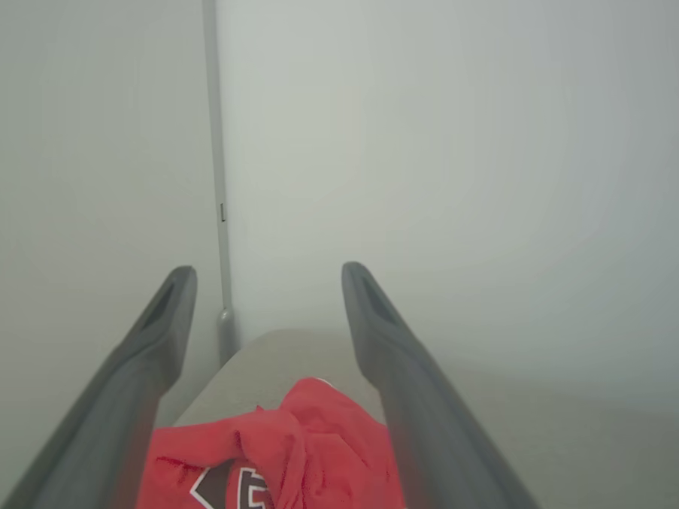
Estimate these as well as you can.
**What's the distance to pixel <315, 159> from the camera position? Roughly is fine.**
Roughly 605 mm

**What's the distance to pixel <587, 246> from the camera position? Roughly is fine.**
Roughly 541 mm

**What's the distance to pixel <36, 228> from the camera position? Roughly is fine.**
Roughly 331 mm

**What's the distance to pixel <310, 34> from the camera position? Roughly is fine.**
Roughly 537 mm

